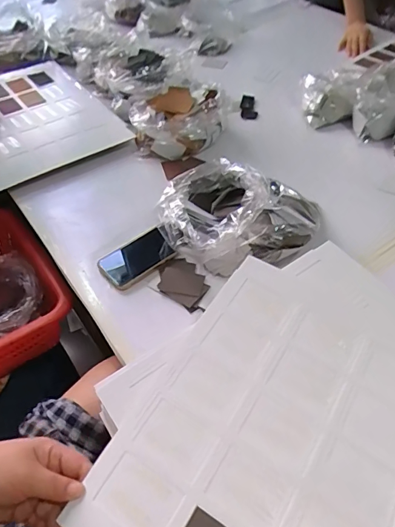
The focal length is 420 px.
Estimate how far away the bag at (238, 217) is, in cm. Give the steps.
Edge pixels: (170, 181), (298, 251)
Physical size ≈ 24.2 cm
Size in the image = √((298 - 170)² + (251 - 181)²) = 146 px
Depth = focal length · physical size / size in the image = 420 · 24.2 / 146 = 69.6 cm
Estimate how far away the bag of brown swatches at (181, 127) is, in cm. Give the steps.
Edge pixels: (128, 112), (232, 112)
Physical size ≈ 22.9 cm
Size in the image = 232 - 128 = 104 px
Depth = focal length · physical size / size in the image = 420 · 22.9 / 104 = 92.5 cm
